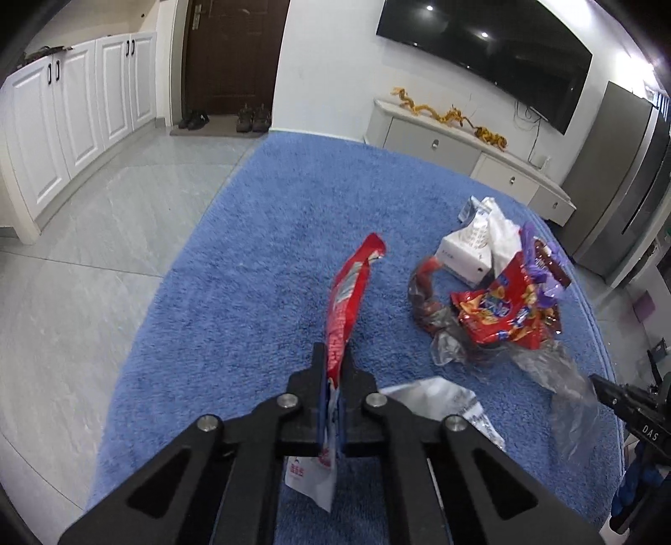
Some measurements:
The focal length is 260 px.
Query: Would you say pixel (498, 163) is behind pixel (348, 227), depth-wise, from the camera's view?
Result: Yes
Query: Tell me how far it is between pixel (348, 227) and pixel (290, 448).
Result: 213 mm
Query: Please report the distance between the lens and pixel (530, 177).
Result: 1256 mm
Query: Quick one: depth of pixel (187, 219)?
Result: 912 mm
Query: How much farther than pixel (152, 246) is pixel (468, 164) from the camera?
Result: 469 mm
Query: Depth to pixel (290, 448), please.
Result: 67 mm
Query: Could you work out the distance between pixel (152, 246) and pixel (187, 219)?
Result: 193 mm
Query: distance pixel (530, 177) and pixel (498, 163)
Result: 329 mm
